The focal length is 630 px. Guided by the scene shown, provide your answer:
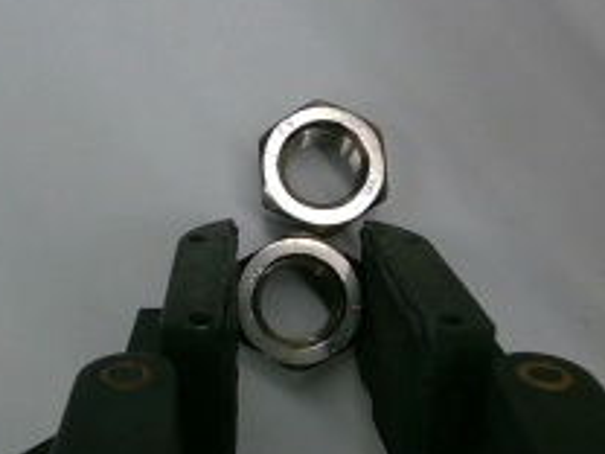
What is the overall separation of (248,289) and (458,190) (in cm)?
4.9

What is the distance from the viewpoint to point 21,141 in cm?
11.6

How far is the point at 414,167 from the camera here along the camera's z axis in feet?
0.388

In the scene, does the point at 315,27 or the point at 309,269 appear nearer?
the point at 309,269

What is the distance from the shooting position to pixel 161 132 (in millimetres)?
117

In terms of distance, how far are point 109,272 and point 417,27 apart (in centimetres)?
7.4

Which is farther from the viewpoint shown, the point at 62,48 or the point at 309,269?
the point at 62,48

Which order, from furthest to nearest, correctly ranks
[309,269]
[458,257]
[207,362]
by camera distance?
[458,257]
[309,269]
[207,362]

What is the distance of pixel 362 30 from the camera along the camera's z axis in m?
0.122

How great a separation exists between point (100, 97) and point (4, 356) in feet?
0.168

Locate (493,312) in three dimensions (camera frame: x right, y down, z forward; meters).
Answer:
(0.033, 0.015, 0.115)

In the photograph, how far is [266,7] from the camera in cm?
12.2

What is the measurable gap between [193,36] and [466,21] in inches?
2.05

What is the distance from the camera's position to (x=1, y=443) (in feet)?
0.350

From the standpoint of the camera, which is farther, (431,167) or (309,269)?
(431,167)

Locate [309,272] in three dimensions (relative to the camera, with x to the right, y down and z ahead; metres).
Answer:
(0.001, 0.007, 0.094)

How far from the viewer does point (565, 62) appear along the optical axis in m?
0.123

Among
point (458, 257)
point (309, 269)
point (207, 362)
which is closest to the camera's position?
point (207, 362)

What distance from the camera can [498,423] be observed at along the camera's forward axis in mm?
68

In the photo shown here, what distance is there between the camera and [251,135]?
0.118 metres

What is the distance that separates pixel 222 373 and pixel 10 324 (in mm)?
58

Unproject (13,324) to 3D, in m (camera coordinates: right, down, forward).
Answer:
(-0.053, 0.018, 0.110)

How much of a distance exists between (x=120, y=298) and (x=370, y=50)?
66 millimetres
